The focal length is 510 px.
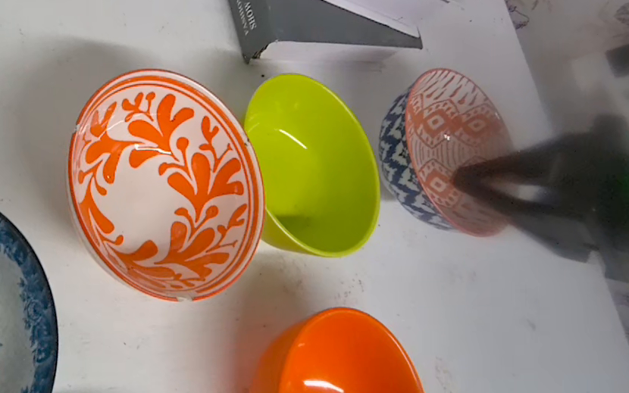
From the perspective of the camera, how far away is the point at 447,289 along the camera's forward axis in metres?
0.492

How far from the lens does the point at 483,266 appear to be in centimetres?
53.8

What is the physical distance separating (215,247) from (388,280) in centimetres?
19.1

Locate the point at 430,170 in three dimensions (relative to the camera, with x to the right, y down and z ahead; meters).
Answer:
(0.081, -0.021, 0.446)

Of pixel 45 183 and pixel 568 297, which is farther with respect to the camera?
pixel 568 297

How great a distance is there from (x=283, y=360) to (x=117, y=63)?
194mm

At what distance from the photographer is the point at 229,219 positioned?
29.1 centimetres

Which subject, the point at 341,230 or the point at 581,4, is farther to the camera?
the point at 581,4

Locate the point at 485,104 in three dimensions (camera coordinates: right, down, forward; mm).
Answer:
(121, -69, 451)

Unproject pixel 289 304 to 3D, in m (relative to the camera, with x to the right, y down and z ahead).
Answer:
(-0.021, 0.067, 0.363)

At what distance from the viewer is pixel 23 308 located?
0.198m

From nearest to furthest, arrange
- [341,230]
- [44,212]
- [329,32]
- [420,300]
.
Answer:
[44,212], [341,230], [329,32], [420,300]

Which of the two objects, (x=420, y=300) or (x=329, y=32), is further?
(x=420, y=300)

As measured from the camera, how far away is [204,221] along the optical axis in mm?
296

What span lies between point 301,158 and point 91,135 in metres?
0.173

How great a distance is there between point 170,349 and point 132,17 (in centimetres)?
20.6

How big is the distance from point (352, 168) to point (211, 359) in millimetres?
155

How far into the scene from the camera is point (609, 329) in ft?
2.180

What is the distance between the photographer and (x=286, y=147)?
0.379 meters

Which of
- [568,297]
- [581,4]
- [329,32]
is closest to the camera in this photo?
[329,32]

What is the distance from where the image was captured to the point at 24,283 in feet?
0.640

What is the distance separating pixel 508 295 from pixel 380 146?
218mm

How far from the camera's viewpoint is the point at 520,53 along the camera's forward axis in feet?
2.397
